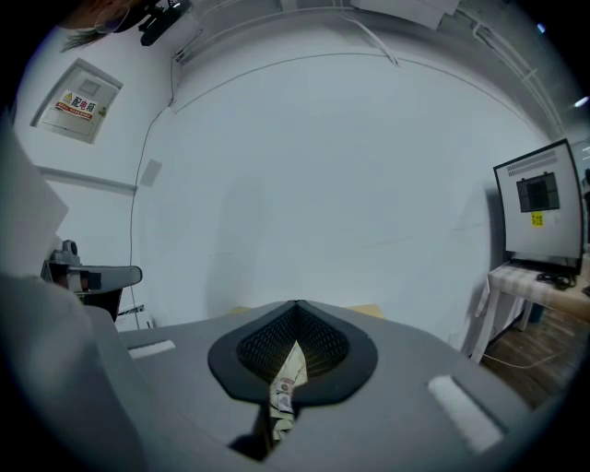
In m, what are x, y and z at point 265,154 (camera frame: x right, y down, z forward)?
(-0.137, -0.347, 0.552)

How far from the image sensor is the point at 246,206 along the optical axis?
565 millimetres

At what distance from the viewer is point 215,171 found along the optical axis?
598 mm

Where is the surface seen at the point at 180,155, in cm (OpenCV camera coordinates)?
(-73.1, -49.4, 65.5)

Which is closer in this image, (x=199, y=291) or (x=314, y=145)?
(x=314, y=145)

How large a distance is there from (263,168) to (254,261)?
0.396 m

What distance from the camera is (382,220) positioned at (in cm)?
47.2

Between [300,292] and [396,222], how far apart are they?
465mm

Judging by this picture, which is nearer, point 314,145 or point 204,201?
point 314,145

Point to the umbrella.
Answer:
(284, 392)

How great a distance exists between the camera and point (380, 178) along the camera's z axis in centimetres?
47.1

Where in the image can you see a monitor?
(539, 207)

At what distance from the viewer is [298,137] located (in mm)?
526

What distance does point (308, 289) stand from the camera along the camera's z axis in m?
0.522

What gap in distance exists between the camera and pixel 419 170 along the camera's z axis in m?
0.437

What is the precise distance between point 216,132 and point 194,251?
2.152 feet

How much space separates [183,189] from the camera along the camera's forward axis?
25.09 inches

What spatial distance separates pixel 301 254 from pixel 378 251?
0.291 meters
